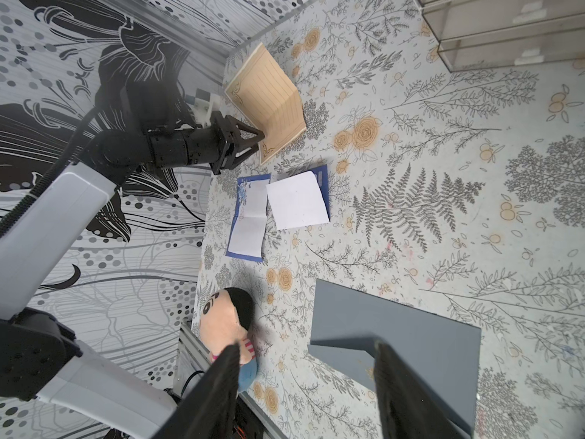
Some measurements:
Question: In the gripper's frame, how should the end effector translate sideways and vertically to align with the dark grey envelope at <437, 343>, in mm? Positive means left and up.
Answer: (-141, -154)

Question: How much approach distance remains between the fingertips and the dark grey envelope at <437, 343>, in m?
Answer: 0.13

